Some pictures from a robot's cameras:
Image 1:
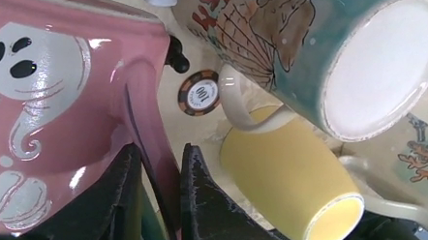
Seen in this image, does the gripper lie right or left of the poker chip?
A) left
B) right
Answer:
A
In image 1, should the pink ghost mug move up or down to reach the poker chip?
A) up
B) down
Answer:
B
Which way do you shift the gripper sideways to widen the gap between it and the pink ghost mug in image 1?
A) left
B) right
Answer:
B
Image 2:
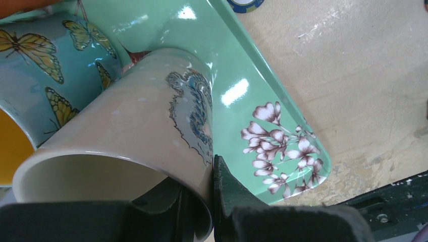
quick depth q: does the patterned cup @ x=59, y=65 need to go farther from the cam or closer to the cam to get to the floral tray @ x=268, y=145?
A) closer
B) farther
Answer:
B
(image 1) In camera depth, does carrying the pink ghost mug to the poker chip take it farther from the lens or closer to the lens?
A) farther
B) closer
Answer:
A
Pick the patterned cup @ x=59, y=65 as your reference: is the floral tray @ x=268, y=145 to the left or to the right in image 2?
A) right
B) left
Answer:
A
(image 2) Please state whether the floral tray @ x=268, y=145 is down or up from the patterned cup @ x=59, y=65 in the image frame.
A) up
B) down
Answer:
B
